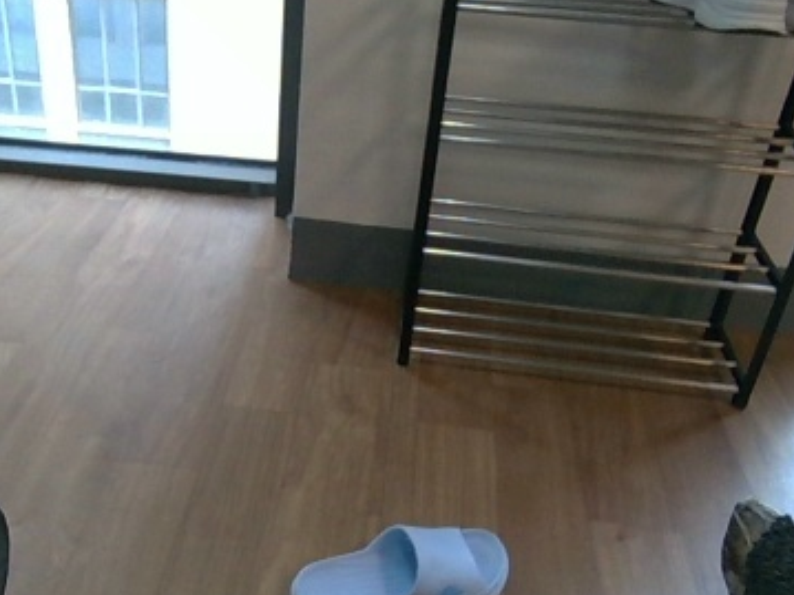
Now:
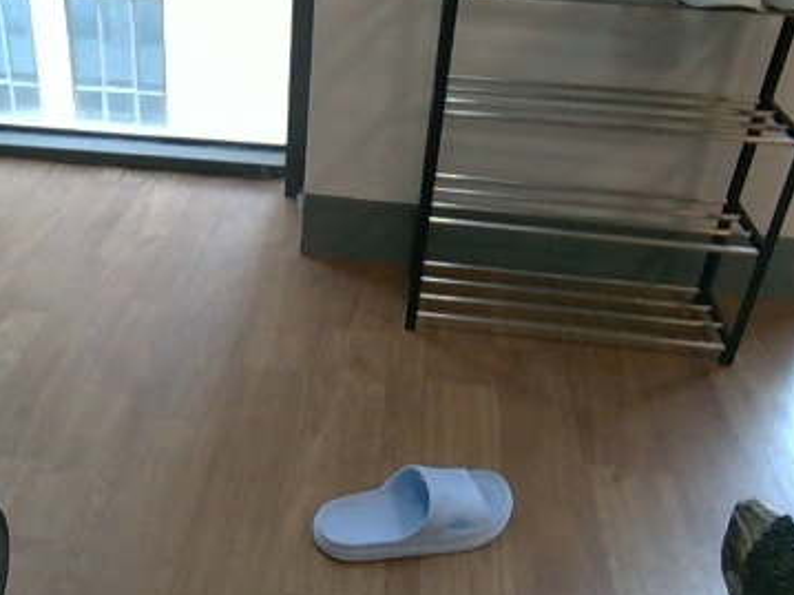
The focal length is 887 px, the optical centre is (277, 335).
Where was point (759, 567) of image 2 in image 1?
on the gripper
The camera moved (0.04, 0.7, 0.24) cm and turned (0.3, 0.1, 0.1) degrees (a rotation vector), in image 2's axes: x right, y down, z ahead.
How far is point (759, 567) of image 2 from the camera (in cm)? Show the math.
Match in image 1: it moves with the camera, so can't triangulate
Estimated depth: about 9.1 cm
